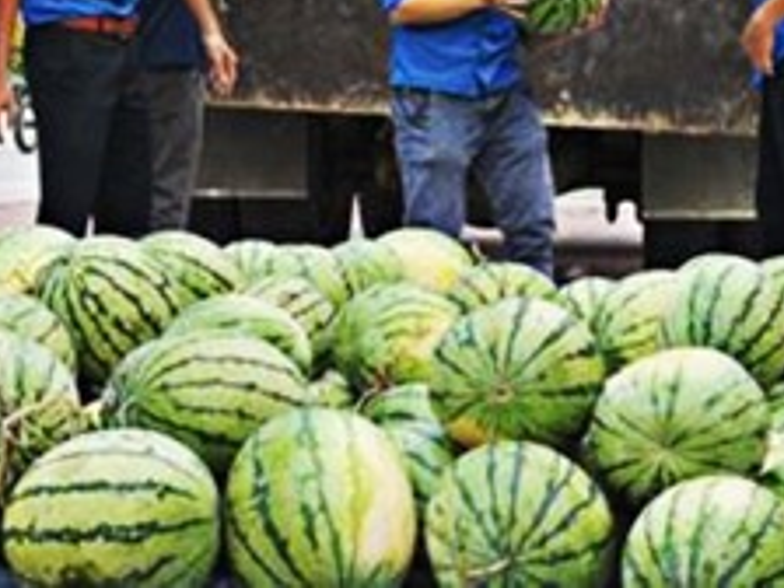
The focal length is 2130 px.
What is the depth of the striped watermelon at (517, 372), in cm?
330.3
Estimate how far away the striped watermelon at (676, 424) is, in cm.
319.9
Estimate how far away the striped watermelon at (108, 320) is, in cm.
378.9
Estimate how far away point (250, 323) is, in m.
3.584
